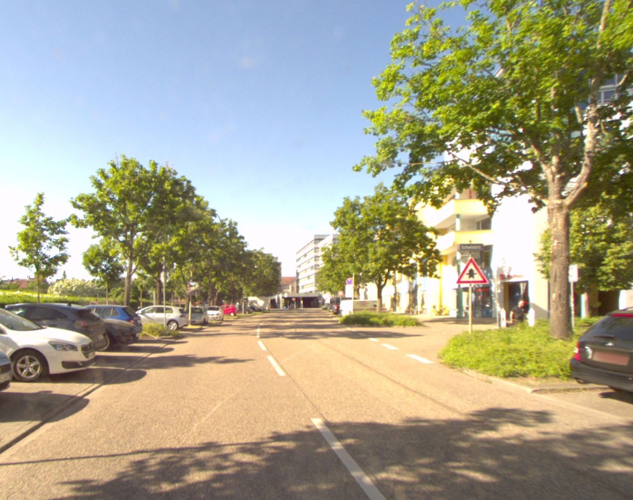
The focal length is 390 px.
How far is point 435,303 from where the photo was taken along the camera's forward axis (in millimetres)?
43835

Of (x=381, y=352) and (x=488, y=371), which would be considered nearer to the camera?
(x=488, y=371)

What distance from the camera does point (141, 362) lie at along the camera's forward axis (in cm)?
1020

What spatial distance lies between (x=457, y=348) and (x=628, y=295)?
3068 centimetres

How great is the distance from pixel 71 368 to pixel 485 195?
12.0 m

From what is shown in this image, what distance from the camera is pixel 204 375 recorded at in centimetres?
835

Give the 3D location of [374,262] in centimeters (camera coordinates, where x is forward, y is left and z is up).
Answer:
(2941, -372, -101)

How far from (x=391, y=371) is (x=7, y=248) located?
1748 centimetres

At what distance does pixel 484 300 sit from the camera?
39.1 m

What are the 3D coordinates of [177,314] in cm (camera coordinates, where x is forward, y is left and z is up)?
(2141, 810, -366)

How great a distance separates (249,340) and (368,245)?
51.4 feet

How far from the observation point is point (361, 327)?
2602 cm

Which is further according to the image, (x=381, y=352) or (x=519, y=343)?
(x=381, y=352)

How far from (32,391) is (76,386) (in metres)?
0.85

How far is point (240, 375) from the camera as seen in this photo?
8.27 meters

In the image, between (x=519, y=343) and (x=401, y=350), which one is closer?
(x=519, y=343)

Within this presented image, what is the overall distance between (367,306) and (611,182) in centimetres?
1969

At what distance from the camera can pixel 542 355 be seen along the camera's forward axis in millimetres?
8858

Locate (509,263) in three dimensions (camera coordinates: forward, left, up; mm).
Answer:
(36450, -14867, -1456)

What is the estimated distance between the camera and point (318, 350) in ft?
42.3

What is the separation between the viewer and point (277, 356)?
36.5 feet

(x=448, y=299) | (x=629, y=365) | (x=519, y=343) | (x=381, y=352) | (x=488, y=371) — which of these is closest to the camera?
(x=629, y=365)

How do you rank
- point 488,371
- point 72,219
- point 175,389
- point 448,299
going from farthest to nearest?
point 448,299 > point 72,219 > point 488,371 > point 175,389
